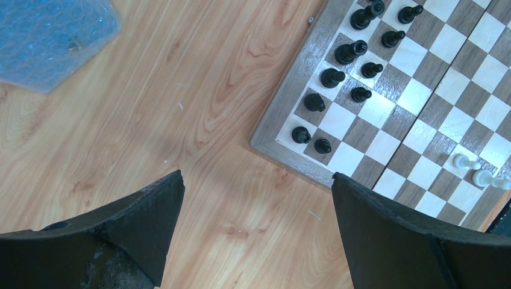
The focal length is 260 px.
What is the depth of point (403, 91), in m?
0.269
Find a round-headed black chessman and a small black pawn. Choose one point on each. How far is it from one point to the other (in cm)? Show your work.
Round-headed black chessman: at (332, 76), depth ≈ 24.8 cm
Small black pawn: at (410, 14), depth ≈ 24.8 cm
Gap across the image ≈ 9.7 cm
Depth gap = 24.8 − 24.8 = 0.0 cm
Total distance = √(gap across the image² + depth gap²) = √(9.7² + 0.0²) = 9.7 cm
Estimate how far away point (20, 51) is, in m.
0.199
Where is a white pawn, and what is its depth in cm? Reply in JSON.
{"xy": [462, 162], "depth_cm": 27.9}
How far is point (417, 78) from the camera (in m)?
0.268
